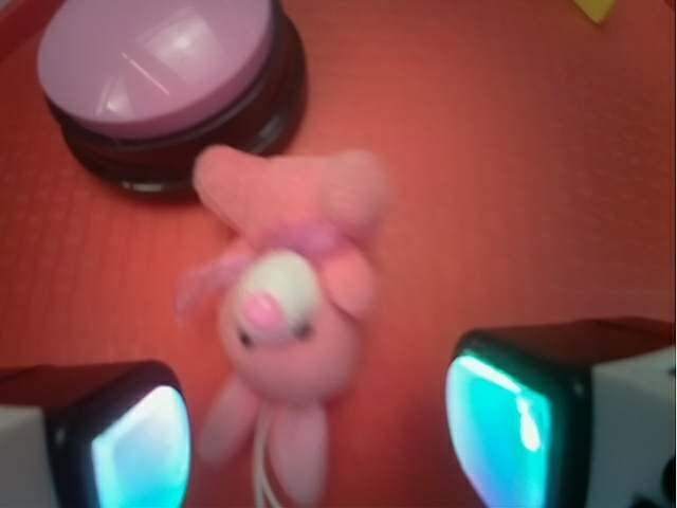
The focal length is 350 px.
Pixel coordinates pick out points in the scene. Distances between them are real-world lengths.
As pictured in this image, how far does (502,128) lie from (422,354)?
8.6 centimetres

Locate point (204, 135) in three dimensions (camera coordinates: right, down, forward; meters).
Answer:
(-0.035, -0.037, 0.103)

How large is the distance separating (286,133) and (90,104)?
61 millimetres

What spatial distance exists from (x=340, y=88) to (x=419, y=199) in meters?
0.05

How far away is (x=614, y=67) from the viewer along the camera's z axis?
130 millimetres

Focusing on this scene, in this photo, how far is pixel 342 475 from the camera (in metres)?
0.10

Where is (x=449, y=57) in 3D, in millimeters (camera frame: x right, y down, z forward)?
(50, -78, 131)

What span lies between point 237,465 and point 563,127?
16.0 centimetres

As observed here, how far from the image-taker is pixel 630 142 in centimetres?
12.2

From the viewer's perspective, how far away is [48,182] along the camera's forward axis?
123 mm

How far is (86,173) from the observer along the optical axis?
0.12 metres

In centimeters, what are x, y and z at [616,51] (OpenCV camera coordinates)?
(12.6, -8.9, 13.2)

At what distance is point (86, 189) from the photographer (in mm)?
122

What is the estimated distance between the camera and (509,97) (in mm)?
127

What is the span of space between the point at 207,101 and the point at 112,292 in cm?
6.9

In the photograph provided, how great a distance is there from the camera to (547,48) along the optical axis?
13.2 cm

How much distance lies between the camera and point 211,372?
10.6 cm

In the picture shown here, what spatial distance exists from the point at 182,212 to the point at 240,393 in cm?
6.3
